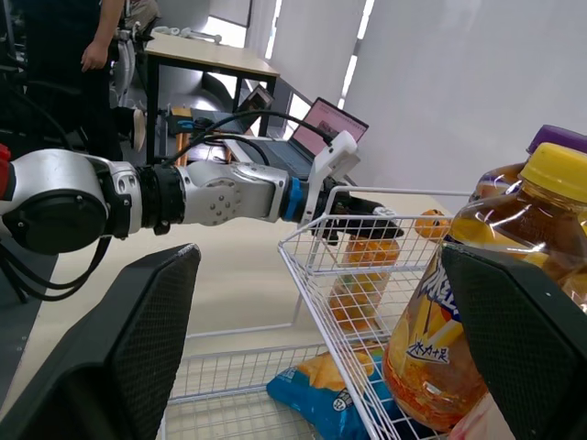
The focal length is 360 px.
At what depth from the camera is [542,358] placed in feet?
0.211

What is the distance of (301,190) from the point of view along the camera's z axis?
386mm

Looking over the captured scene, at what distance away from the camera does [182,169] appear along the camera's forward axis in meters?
0.350

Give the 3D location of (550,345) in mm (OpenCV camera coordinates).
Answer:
(45, 21, 62)

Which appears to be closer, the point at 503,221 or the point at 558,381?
the point at 558,381

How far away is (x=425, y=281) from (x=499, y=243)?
57 millimetres

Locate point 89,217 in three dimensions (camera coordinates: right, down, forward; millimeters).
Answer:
(-156, -6, 271)

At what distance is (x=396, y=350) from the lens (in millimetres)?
215

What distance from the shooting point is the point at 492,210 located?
0.167 meters

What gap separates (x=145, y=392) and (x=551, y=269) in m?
0.161

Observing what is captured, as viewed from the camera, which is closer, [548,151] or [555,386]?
[555,386]

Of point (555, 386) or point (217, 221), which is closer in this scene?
point (555, 386)

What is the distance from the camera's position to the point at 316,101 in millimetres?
1402

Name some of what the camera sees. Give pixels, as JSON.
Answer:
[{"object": "laptop", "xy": [326, 124]}, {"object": "standing person", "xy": [87, 47]}]

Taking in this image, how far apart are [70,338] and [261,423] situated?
315 millimetres

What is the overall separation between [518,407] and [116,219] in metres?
0.304

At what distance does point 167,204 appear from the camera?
0.324 m

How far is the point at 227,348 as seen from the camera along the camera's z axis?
38.9 centimetres
